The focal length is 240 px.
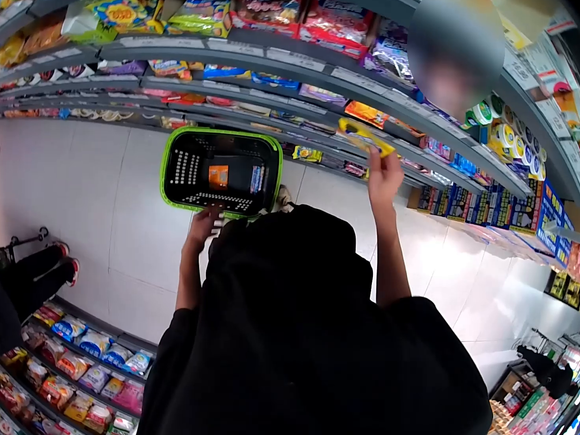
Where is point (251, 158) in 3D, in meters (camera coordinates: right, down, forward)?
(-0.216, -0.337, 1.348)

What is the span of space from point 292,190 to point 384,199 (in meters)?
1.012

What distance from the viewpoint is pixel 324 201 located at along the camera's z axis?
1493 millimetres

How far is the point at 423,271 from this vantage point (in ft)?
5.931

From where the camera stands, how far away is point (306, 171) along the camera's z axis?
146.0 cm

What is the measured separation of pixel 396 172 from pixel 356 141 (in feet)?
0.374

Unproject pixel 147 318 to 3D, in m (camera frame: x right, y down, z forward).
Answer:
(-0.984, 0.708, 1.383)

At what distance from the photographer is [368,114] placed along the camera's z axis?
60.3cm

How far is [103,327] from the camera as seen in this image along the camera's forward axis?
1371 mm

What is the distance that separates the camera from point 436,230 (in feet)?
5.311

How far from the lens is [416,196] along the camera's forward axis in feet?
4.495

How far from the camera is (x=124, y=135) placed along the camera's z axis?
4.172ft

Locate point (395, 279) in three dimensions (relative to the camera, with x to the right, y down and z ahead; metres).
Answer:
(0.206, 0.117, 0.430)

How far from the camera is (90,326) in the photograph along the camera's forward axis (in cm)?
134.3

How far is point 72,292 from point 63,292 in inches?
5.36

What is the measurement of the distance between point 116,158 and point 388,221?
161.6cm
